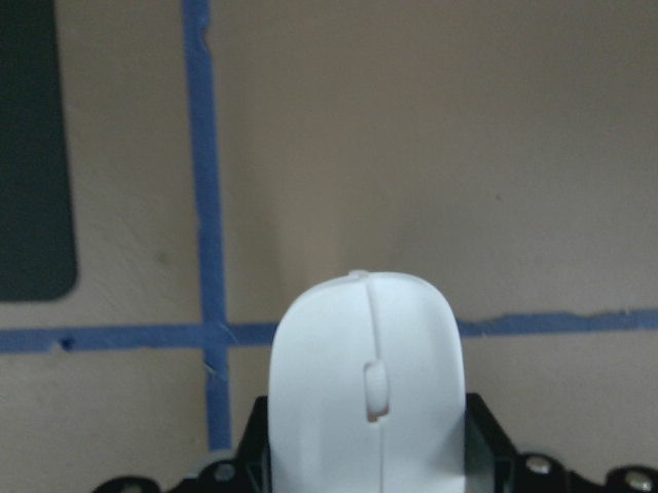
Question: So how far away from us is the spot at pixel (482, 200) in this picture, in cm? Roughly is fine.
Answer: 20

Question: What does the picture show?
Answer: A white computer mouse is held by a black gripper above a tan surface marked with crossing strips of blue tape, with part of a dark rounded-corner object at the left edge.

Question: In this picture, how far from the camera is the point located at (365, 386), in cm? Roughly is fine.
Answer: 13

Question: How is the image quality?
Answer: Dim and somewhat blurry

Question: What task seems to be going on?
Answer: Picking up or placing a computer mouse

